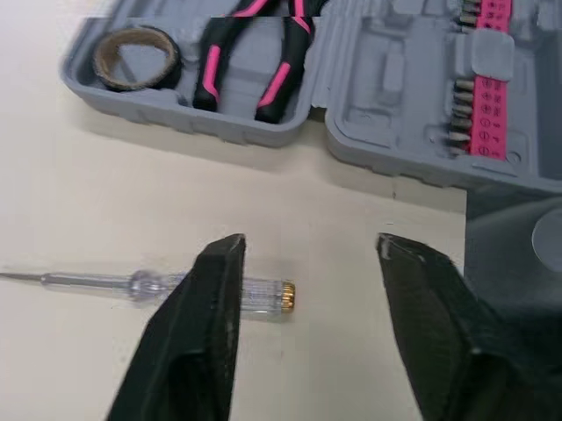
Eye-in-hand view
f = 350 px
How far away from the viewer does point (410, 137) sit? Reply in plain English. Point (410, 137) has a depth from the camera of 17.2cm.
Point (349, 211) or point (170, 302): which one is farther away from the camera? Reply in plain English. Of the two, point (349, 211) and point (170, 302), the farther is point (349, 211).
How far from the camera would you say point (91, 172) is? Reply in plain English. Point (91, 172) appears at a camera distance of 16.5cm.
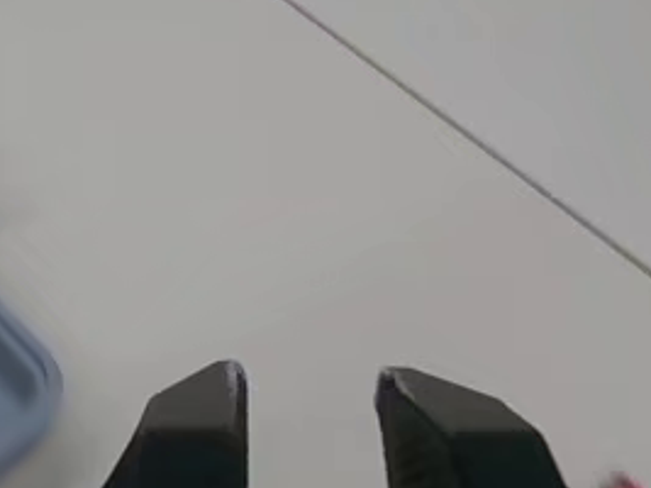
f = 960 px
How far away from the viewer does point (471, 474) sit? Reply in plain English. Point (471, 474) has a depth from the camera of 7.3cm.
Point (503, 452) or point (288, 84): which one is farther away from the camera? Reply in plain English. Of the two, point (503, 452) and point (288, 84), the farther is point (288, 84).
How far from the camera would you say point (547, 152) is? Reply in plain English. Point (547, 152) appears at a camera distance of 36.1cm.
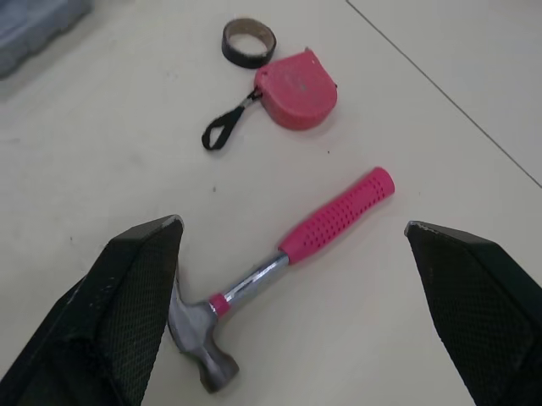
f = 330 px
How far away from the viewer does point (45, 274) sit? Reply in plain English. Point (45, 274) has a depth from the camera of 18.1cm.
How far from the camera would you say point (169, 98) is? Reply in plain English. Point (169, 98) appears at a camera distance of 23.4cm.
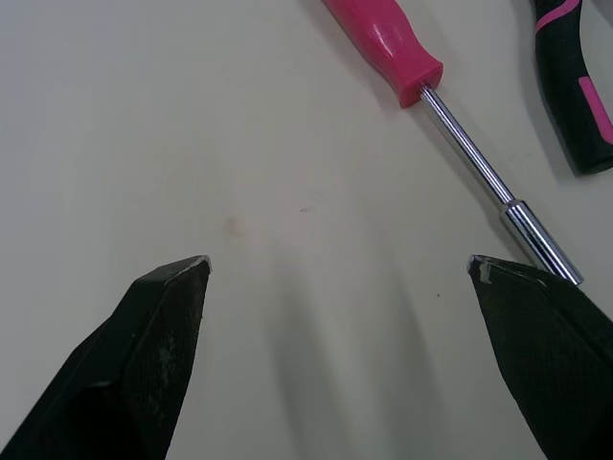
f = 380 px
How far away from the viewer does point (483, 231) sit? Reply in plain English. Point (483, 231) has a depth from the camera of 13.8cm.
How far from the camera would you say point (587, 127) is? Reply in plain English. Point (587, 127) appears at a camera distance of 12.6cm.
